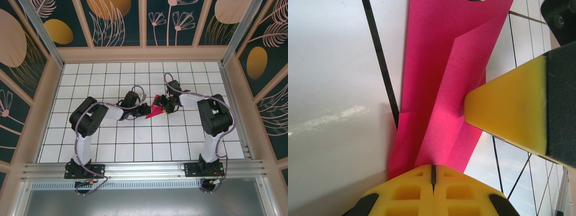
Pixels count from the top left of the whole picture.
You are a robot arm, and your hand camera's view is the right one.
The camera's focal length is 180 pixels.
**how far to strafe and how far to raise or lower to aim at the paper located at x=441, y=76
Give it in centimetres. Answer in JSON. Count right and down as positive.**
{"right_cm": 0, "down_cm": -4}

**What's the camera depth reading for the paper located at x=441, y=76 (centimetres)? Answer in JSON.**
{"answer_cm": 10}

